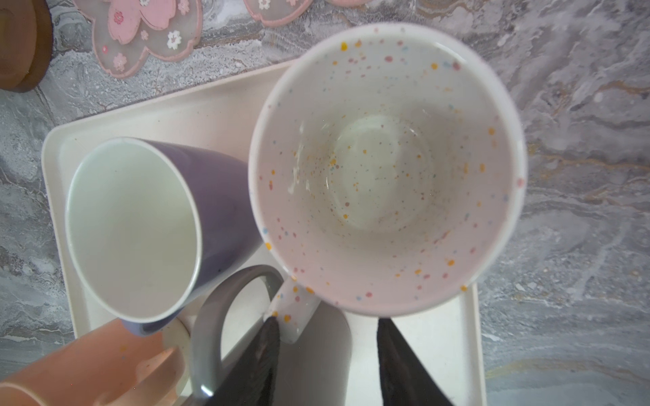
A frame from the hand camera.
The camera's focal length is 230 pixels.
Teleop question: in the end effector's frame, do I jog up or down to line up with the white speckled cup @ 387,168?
Up.
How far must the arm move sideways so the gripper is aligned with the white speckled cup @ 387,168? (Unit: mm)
41 millimeters right.
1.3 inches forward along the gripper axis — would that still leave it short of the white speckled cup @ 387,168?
Yes.
